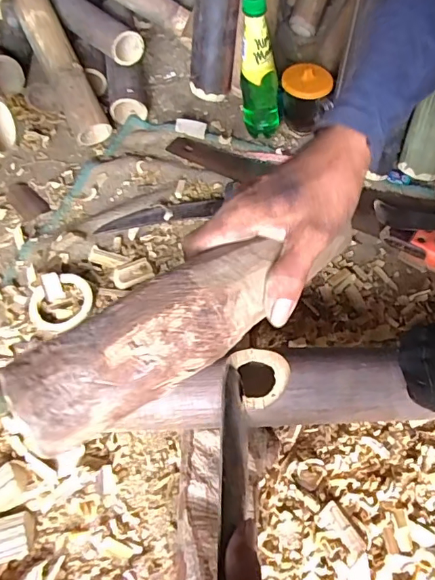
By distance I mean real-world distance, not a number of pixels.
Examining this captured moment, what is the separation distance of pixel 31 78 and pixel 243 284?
27.11 inches

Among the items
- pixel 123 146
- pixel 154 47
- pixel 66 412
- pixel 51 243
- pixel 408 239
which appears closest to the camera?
pixel 66 412

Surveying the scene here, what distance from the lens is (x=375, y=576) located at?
1.417ft

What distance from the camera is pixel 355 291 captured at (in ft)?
1.93

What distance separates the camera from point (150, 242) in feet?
2.14

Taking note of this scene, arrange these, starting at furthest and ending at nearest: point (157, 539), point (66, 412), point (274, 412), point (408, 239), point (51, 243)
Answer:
point (51, 243), point (408, 239), point (157, 539), point (274, 412), point (66, 412)

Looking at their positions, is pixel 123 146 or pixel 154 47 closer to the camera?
pixel 123 146

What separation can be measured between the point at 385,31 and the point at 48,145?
0.60 meters

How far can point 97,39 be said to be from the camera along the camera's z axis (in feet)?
2.43

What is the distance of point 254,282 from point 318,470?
0.26 meters

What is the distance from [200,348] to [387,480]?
0.956 ft

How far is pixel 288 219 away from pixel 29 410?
189mm

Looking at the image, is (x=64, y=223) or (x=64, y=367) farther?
(x=64, y=223)

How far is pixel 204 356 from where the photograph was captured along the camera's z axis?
1.034 ft

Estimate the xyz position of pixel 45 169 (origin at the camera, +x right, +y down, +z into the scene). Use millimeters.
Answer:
(-247, -185, 749)

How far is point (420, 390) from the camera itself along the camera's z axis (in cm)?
40.5

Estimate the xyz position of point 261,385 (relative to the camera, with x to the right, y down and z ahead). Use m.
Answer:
(0.044, 0.087, 0.439)

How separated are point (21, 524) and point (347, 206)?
0.42m

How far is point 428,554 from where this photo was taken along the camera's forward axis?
43.2cm

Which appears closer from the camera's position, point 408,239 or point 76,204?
point 408,239

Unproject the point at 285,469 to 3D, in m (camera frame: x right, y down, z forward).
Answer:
(0.075, 0.183, 0.492)

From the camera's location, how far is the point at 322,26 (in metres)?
0.88

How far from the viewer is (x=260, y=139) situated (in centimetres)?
74.1
